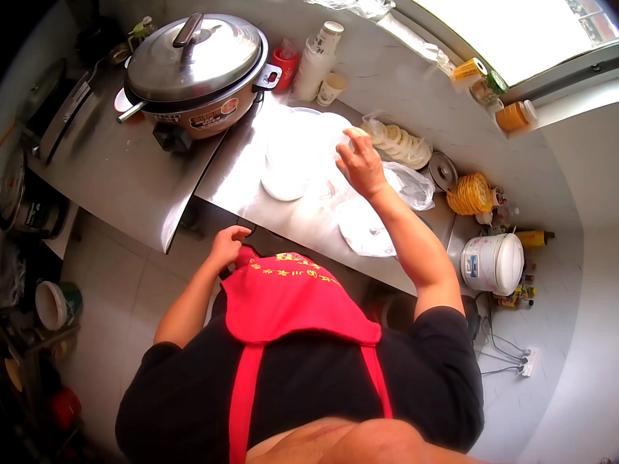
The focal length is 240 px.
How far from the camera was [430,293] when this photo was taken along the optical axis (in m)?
0.35

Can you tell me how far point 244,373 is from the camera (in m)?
0.19

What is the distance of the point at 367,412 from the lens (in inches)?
6.55

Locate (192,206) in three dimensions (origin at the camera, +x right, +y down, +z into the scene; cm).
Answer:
(-66.9, -15.0, 123.8)

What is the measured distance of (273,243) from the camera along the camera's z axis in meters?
1.26

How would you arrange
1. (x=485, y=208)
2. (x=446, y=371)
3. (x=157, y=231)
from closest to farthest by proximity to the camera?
(x=446, y=371), (x=157, y=231), (x=485, y=208)

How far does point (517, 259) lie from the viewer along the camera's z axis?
0.72 meters

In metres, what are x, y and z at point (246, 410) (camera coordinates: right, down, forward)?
(-0.058, 0.152, 0.157)

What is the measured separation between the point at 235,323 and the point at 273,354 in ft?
0.22

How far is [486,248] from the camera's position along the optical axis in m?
0.82

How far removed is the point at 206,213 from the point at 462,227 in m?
1.37

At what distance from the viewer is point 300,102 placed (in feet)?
2.85

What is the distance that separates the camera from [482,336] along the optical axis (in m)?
1.00

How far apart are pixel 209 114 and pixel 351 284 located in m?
1.40

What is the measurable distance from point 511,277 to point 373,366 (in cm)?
92.5

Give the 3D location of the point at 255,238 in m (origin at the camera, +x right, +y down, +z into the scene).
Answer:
(-0.291, 0.035, 1.270)

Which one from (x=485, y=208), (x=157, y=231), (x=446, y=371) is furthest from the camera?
(x=485, y=208)

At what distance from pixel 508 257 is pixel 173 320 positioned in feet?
3.75

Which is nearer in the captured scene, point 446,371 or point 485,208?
point 446,371

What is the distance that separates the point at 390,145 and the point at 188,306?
2.678ft

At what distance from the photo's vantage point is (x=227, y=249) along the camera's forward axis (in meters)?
0.53

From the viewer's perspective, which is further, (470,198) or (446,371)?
(470,198)
